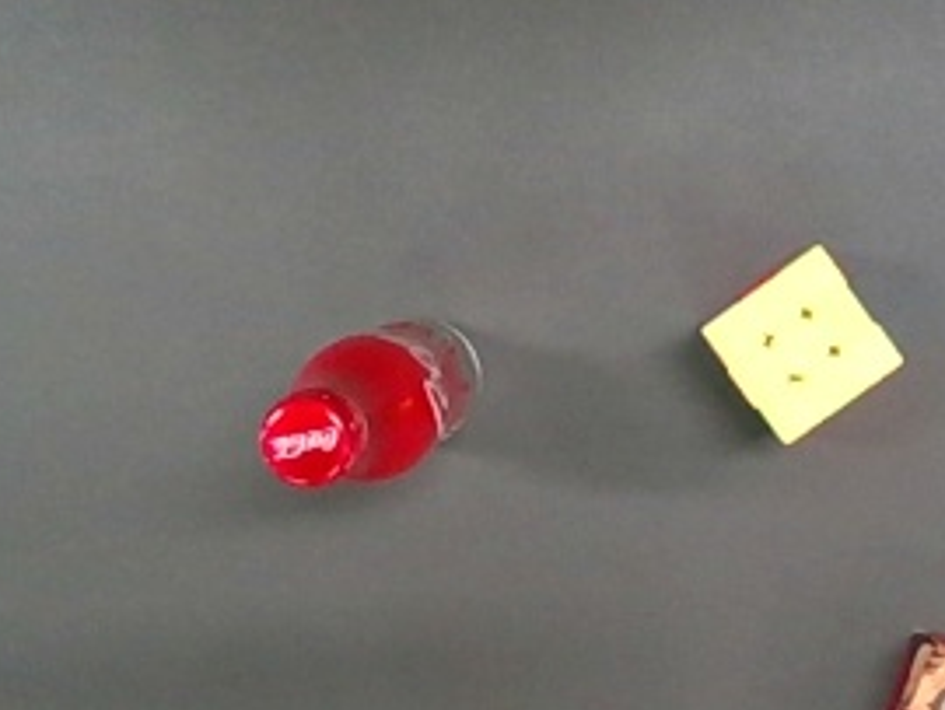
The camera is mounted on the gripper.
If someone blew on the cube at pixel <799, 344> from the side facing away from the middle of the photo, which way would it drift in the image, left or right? Left
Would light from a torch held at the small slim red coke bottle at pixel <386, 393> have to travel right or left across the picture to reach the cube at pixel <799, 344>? Right
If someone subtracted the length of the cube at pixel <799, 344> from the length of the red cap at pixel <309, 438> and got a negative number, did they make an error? No
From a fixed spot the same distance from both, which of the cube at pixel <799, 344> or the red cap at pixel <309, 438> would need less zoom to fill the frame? The cube
